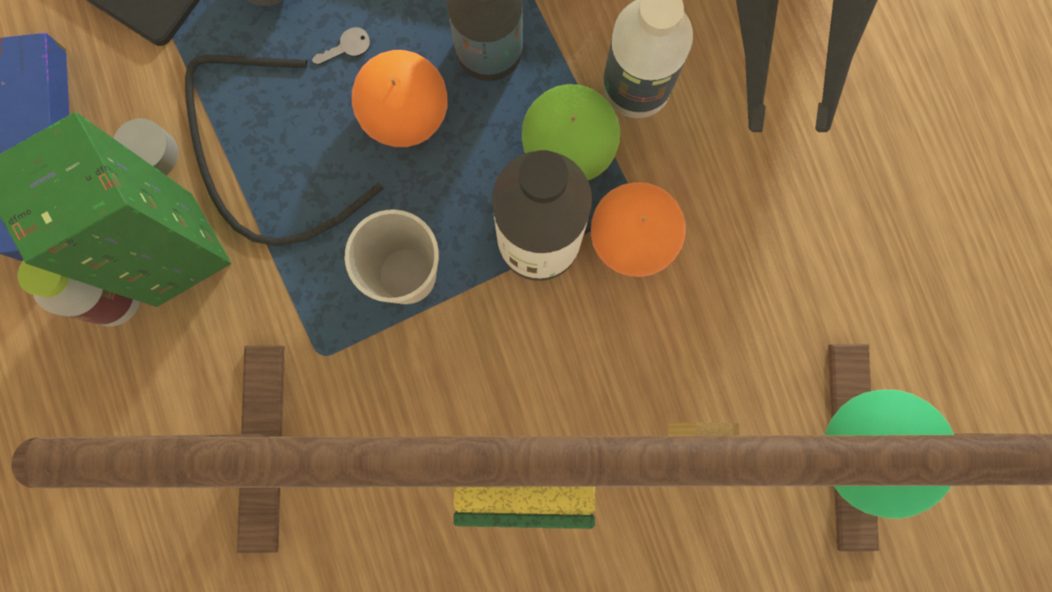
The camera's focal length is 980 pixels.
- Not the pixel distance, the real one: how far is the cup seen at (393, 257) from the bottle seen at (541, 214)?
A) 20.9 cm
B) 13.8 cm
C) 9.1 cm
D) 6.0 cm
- A
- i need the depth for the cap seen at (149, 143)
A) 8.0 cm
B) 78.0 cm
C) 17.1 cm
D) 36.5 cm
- B
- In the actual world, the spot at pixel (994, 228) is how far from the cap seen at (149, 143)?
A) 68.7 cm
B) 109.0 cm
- A
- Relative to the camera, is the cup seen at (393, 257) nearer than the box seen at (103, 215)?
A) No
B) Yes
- A
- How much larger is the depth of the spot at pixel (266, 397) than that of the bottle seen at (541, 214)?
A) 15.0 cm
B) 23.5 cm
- A
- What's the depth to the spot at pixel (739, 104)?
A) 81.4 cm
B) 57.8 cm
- A
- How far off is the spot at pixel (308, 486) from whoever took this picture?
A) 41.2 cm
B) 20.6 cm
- A
